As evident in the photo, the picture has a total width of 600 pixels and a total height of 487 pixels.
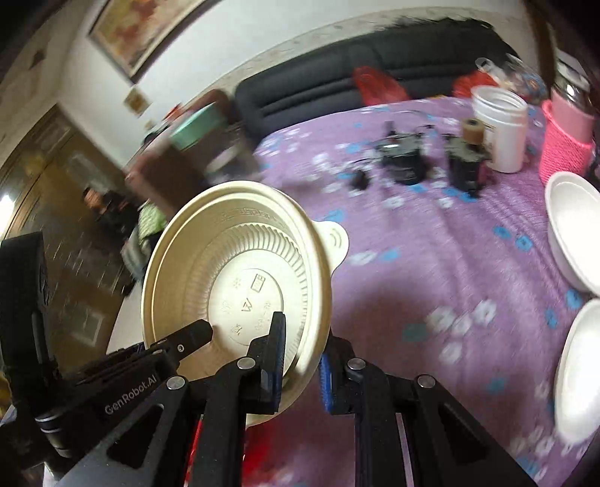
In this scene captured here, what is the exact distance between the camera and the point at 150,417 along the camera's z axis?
50mm

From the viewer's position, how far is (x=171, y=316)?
6.45 inches

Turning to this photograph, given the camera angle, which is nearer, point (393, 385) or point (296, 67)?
point (393, 385)

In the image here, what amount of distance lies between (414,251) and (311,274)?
189 mm

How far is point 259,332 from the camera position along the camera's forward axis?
0.496ft

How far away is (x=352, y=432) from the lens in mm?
168

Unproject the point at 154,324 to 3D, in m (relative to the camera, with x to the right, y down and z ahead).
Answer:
(-0.112, 0.053, 0.152)

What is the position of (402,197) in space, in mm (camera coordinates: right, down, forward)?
(144, -82, 281)

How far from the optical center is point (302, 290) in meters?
0.141

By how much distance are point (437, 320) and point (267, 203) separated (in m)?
0.190

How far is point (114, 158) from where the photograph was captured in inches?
87.87

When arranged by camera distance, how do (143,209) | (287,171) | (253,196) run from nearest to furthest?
(253,196), (287,171), (143,209)

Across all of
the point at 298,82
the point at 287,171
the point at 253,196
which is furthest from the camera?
the point at 298,82

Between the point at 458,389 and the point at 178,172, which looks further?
the point at 178,172

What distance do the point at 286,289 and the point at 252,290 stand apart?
0.093 ft

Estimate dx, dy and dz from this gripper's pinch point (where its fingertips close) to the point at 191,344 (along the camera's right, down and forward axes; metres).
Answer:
(-0.075, 0.024, 0.014)

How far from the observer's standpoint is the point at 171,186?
45.02 inches

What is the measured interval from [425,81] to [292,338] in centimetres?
133.4

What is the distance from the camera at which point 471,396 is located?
0.437 ft

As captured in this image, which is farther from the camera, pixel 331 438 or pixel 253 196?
pixel 331 438

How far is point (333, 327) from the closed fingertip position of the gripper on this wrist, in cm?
12.3

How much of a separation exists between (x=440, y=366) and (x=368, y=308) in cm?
9.9

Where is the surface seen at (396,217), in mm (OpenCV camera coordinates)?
(128, -52, 270)

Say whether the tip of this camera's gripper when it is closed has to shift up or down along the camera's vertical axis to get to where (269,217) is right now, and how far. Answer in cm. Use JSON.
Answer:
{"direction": "up", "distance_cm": 6.3}

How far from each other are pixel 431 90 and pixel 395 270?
1.159 m

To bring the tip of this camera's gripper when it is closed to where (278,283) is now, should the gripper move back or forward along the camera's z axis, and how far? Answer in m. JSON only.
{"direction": "forward", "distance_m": 0.024}

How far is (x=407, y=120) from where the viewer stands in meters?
0.351
